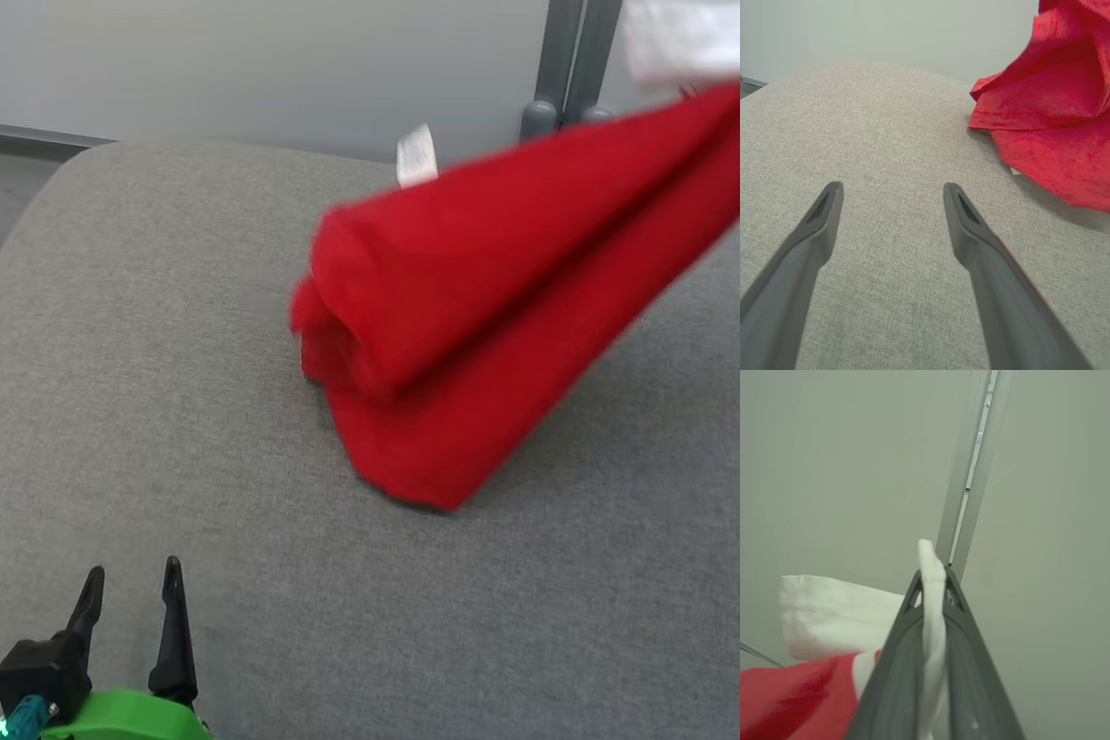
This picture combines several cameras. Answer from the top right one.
camera to the point at [1093, 196] distance pls Answer: Roughly 21.8 centimeters from the viewpoint.
Distance from camera: which is greater, the point at [1072, 290] or the point at [790, 29]? Answer: The point at [790, 29], by depth.
The garment seen at [1101, 112] is how far from the camera? Answer: I'd say 21.3 centimeters.
